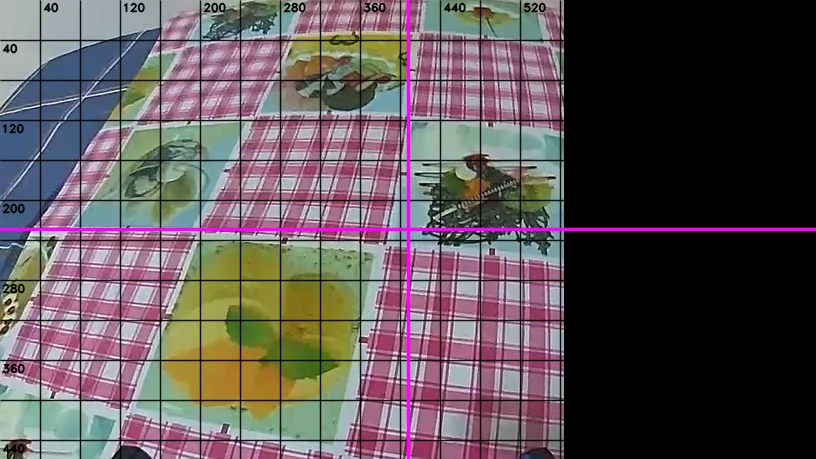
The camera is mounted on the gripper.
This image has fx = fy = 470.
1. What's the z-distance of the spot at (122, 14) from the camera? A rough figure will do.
Roughly 59 centimetres
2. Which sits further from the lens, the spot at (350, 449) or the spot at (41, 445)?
The spot at (41, 445)
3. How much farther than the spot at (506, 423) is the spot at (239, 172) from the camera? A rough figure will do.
Roughly 16 centimetres
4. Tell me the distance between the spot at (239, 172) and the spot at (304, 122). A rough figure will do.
Roughly 6 centimetres
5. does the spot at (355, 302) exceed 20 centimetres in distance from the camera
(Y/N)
Y
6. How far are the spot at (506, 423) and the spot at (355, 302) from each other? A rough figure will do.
Roughly 10 centimetres
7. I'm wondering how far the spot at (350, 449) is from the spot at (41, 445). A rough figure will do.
Roughly 18 centimetres
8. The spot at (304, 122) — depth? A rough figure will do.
Roughly 36 centimetres
